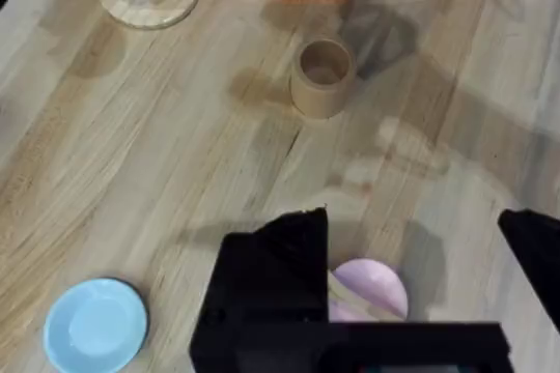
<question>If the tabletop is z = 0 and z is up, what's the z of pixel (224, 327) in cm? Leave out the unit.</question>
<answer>24.8</answer>
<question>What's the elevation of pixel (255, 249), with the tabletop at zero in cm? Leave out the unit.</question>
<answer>23.0</answer>
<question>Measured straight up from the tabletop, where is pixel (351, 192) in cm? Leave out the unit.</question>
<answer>0.0</answer>
